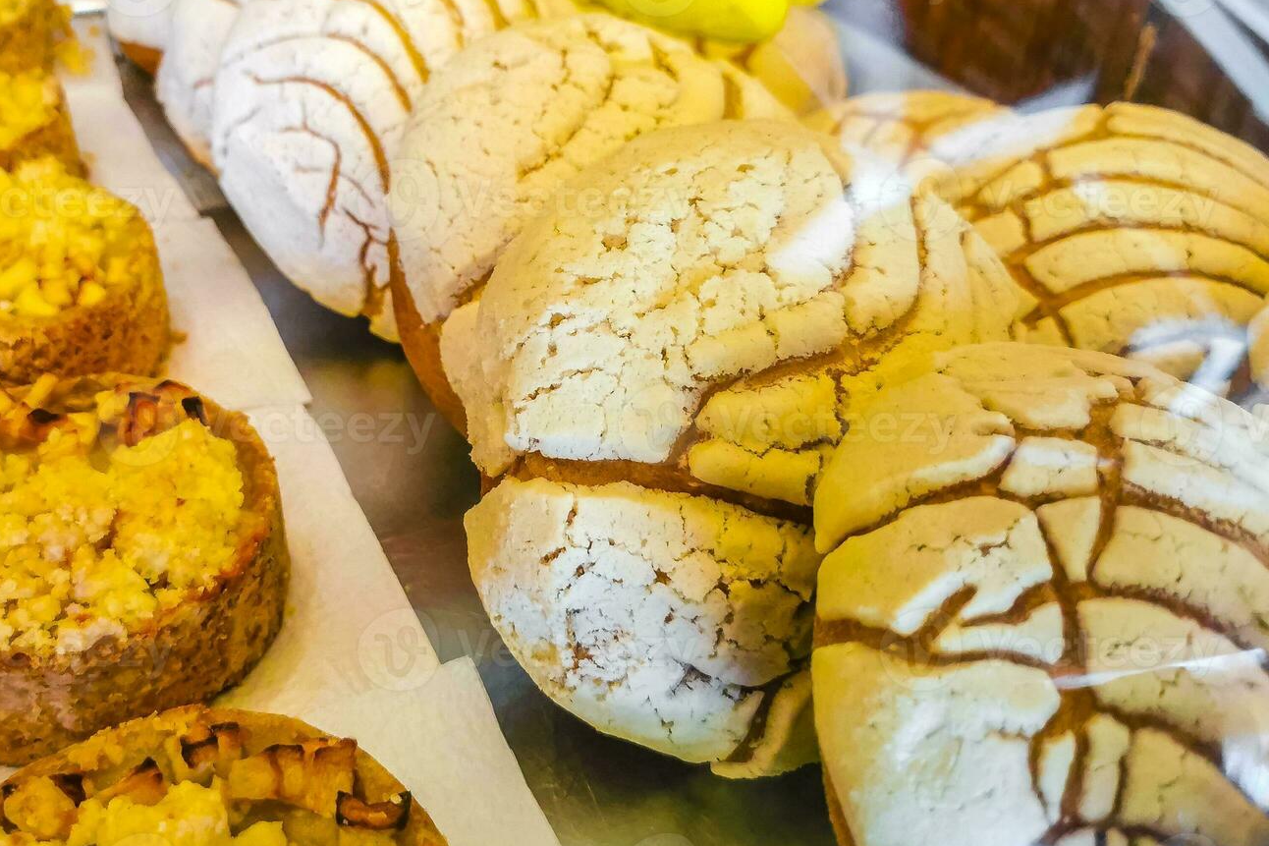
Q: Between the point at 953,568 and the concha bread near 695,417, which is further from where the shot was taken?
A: The concha bread near 695,417.
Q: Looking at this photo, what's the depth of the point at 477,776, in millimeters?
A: 317 millimeters.
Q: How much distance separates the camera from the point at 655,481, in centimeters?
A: 28.0 centimeters.
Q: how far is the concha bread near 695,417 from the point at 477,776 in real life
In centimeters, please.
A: 9.2 centimeters.
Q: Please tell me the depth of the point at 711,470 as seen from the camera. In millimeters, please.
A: 274 millimeters.
